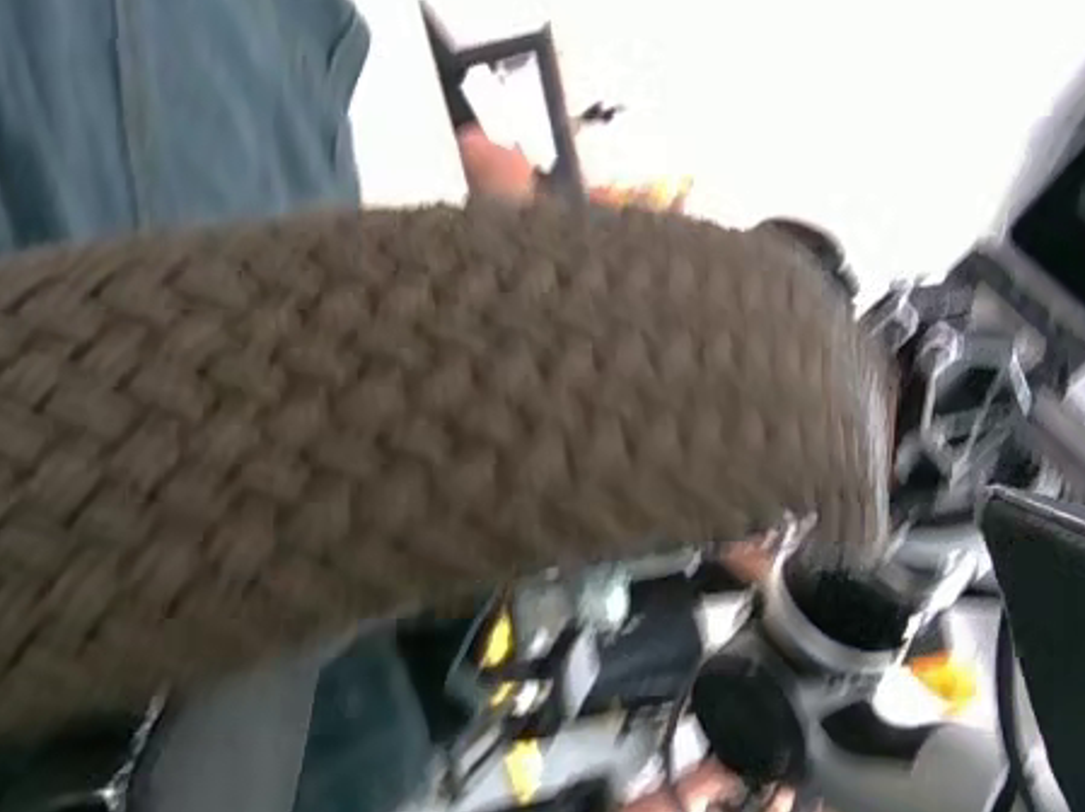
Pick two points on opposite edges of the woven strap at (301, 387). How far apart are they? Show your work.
Real span ~ 3.1 cm
Edge pixels: (261, 223), (359, 619)
Span in pixels = sqrt((359 - 261)**2 + (619 - 223)**2) = 408 px
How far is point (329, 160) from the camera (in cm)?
37.7
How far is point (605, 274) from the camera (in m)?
0.073
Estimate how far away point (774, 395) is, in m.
0.077
